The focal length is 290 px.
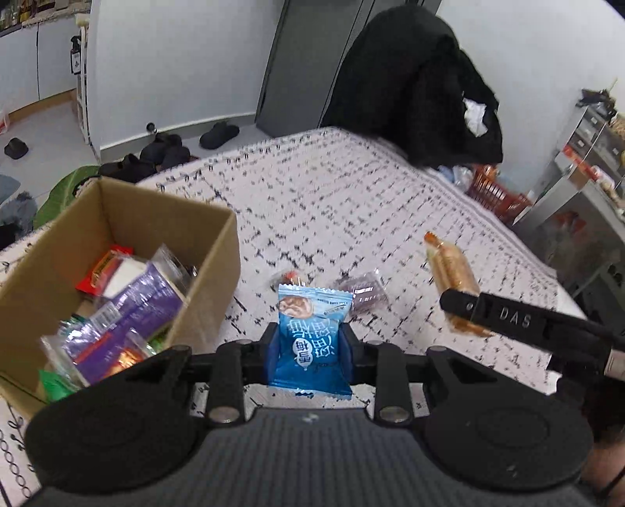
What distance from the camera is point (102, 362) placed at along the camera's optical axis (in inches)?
6.19

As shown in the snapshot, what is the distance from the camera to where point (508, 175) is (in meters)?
0.804

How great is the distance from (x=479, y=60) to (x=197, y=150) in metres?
1.270

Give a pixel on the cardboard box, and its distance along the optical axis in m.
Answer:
[129, 250], 0.257 m

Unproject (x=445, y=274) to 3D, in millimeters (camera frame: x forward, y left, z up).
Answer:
(220, -111, -12)

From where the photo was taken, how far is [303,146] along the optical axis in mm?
509

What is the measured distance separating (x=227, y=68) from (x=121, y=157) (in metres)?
0.672

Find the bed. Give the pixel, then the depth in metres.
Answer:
(332, 203), 0.417 metres

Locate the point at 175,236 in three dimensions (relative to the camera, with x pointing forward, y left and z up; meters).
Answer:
(0.244, 0.122, 0.021)

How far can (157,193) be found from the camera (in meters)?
0.215

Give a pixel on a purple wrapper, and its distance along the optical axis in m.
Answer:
[361, 293], 0.296 m

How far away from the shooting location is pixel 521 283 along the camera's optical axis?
410 millimetres

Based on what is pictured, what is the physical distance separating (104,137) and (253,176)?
1.064 meters

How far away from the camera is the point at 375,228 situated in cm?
40.6

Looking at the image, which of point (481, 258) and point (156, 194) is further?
point (481, 258)

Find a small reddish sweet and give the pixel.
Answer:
[289, 279]

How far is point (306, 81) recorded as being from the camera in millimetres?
1221

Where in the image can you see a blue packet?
(309,339)

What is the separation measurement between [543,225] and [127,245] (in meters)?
1.034

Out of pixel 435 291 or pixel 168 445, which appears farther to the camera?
pixel 435 291

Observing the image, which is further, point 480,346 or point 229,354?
point 480,346

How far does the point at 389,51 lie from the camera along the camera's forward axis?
0.477 metres
